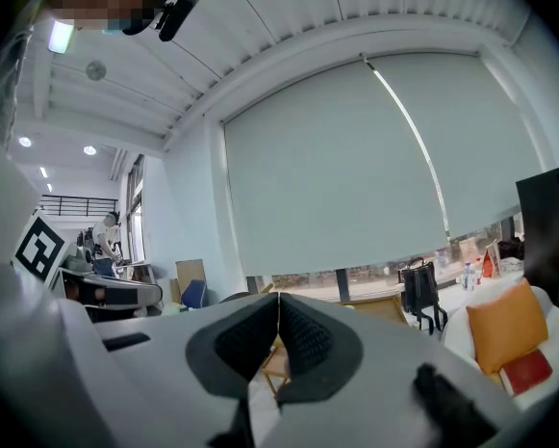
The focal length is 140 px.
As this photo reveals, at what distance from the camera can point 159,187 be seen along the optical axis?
197.5 cm

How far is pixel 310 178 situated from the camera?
1122 millimetres

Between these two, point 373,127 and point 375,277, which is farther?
point 375,277

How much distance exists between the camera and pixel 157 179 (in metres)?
2.039

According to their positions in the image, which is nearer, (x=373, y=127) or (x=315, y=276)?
(x=373, y=127)

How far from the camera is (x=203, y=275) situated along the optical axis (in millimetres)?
1410

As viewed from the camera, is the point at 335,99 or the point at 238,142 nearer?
the point at 335,99

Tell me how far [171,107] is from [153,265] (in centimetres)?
263.6

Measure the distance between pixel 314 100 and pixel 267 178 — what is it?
87.3cm

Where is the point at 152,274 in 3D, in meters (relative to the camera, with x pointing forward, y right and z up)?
(1.581, -1.766, -0.702)

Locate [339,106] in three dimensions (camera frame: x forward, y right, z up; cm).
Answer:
(99.8, 51.7, 101.6)

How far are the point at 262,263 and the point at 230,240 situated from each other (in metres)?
0.396

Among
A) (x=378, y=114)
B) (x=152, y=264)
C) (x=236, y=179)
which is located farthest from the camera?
(x=152, y=264)

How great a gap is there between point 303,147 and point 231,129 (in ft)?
3.270

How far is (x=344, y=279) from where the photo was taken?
1047 millimetres

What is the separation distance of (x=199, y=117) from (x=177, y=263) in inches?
76.62

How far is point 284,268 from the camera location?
1.220 meters

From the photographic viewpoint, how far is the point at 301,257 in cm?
115.3

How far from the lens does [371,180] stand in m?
0.925

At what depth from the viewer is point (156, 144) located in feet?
5.824

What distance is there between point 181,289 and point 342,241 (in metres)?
2.015

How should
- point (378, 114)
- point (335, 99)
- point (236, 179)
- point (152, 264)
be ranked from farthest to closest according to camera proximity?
point (152, 264), point (236, 179), point (335, 99), point (378, 114)

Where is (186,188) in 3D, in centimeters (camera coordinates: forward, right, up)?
(156.0, -113.5, 43.2)
